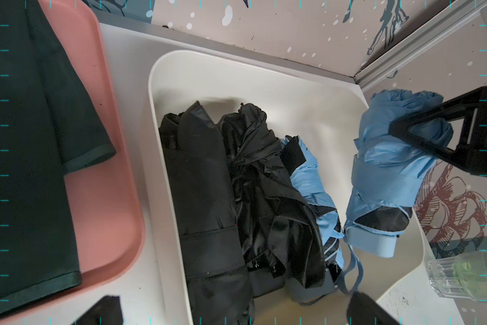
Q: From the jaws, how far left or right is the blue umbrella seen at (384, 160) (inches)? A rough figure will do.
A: right: 6
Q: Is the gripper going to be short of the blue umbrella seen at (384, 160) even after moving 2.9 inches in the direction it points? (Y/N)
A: Y
